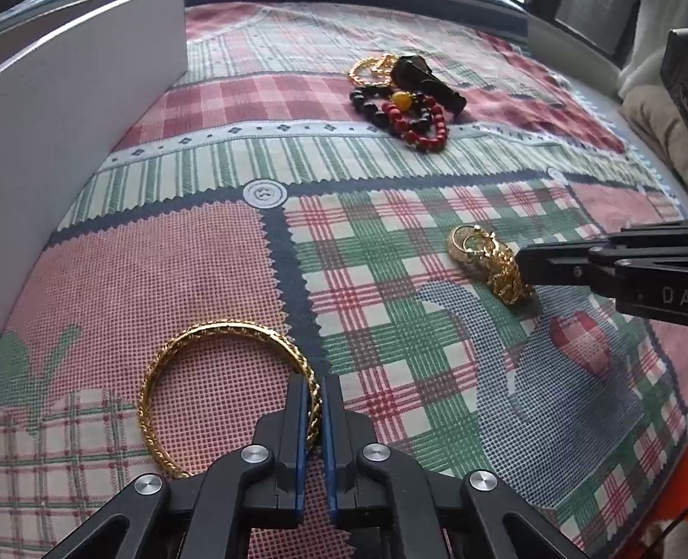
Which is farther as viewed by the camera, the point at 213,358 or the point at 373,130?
the point at 373,130

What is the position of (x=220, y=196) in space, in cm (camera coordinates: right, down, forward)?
(-6.5, -4.5, 17.1)

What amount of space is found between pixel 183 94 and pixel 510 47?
0.711 meters

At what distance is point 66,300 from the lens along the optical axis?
0.399 feet

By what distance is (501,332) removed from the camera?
154 mm

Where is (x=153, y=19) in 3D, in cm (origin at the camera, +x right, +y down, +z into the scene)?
(-13.9, -20.5, 17.8)

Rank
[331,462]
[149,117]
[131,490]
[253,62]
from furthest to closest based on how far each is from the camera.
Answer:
[253,62]
[149,117]
[331,462]
[131,490]

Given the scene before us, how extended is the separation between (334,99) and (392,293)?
7.38 inches

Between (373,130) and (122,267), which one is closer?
(122,267)

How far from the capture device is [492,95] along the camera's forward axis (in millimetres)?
328

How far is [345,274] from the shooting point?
159 millimetres

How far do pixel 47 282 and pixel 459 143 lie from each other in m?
0.291

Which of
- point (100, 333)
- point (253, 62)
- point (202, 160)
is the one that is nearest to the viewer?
point (100, 333)

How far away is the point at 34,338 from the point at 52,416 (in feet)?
0.133

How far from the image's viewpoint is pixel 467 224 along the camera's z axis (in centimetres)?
19.4

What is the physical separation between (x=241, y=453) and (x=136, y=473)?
5.7 centimetres

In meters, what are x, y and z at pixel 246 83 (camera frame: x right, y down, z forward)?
(-0.079, -0.170, 0.254)

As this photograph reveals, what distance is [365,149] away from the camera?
220 millimetres

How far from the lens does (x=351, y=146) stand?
0.719ft

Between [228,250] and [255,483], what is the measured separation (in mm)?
110

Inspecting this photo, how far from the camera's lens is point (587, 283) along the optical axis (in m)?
0.131

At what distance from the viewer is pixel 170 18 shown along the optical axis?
0.661 ft

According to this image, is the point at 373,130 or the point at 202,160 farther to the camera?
the point at 373,130
